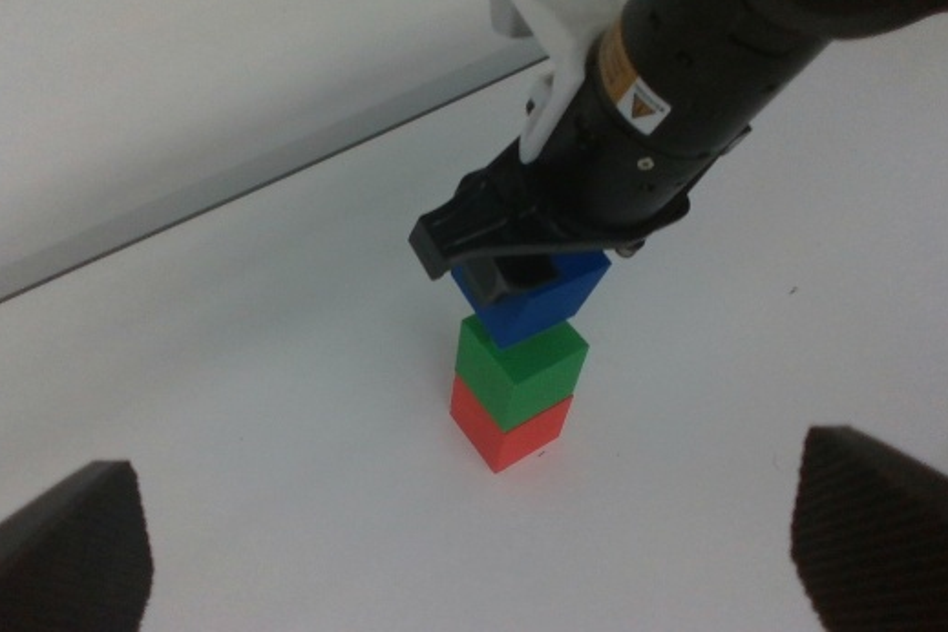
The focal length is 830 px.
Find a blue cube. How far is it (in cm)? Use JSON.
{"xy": [532, 311], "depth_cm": 39.1}
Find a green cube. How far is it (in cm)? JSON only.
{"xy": [519, 379], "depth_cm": 41.9}
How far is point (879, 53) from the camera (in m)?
0.785
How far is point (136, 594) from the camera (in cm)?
11.6
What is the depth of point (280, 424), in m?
0.512
